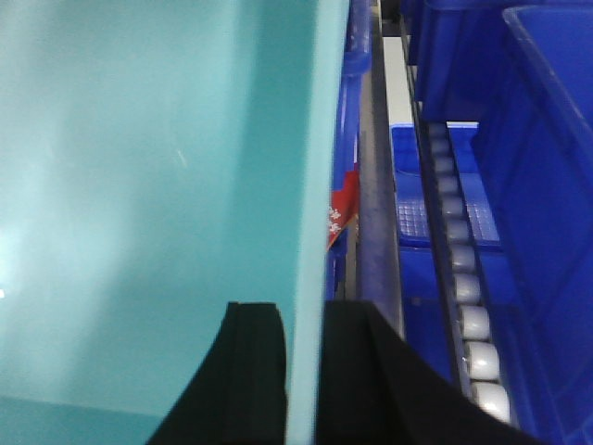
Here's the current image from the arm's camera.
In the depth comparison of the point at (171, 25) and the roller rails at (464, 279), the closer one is the point at (171, 25).
